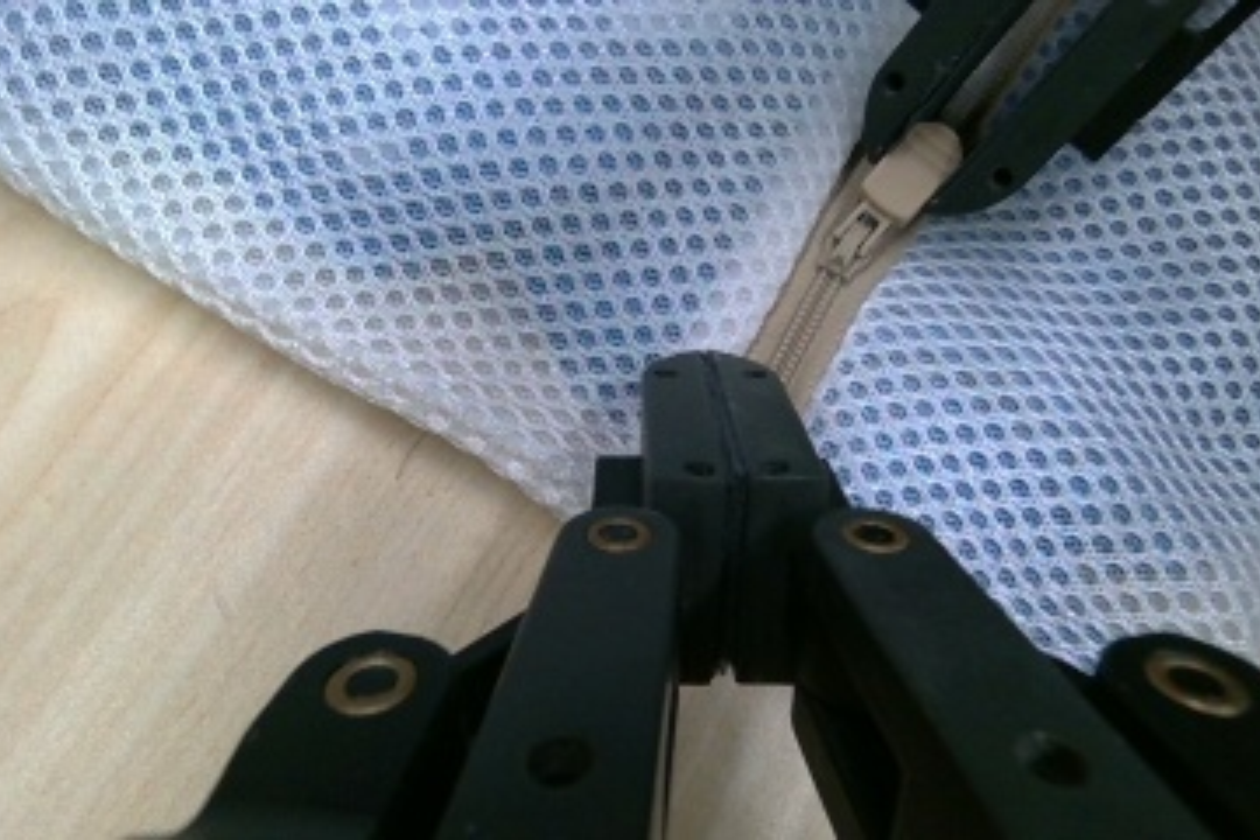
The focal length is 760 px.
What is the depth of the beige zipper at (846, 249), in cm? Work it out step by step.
Actual span ≈ 1.4 cm
Edge pixels: (813, 228), (884, 273)
Span in pixels = √((884 - 813)² + (273 - 228)²) = 84 px
Distance from the camera = focal length · actual span / span in pixels = 760 · 1.4 / 84 = 12.7 cm
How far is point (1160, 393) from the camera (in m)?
0.12
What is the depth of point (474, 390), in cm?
10.8
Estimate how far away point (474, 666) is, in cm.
5.8
